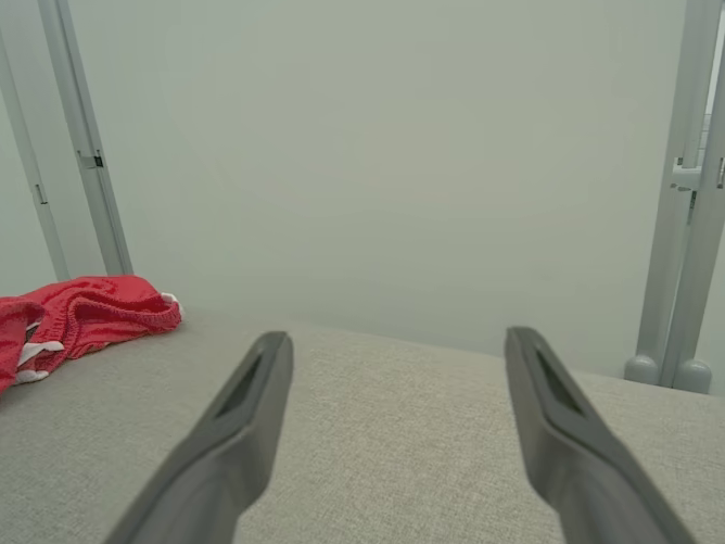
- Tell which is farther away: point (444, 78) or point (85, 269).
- point (85, 269)
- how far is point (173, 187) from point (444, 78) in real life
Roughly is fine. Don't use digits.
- fifty-five centimetres
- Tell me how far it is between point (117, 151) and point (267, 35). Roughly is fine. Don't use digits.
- forty-one centimetres
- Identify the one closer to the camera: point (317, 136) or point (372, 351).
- point (372, 351)
